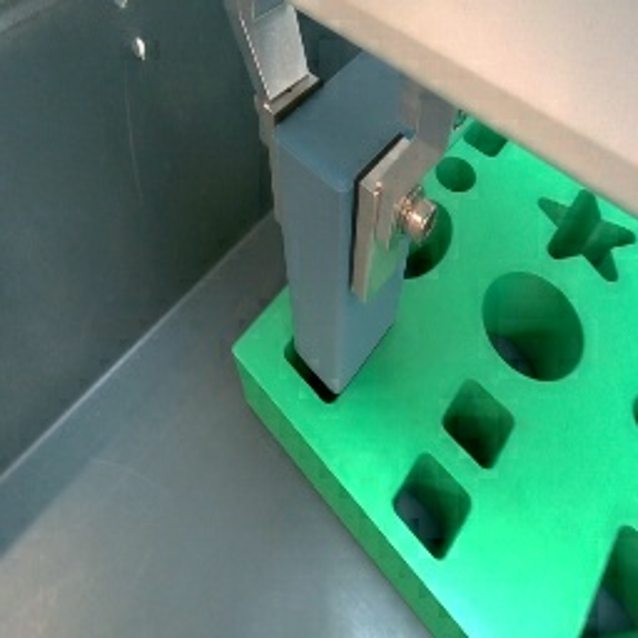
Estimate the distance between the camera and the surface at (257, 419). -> approx. 9.4 inches
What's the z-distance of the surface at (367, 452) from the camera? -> approx. 7.1 inches
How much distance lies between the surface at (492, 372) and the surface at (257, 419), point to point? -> approx. 5.3 inches
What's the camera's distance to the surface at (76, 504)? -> approx. 8.6 inches
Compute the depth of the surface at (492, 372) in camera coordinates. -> approx. 7.7 inches
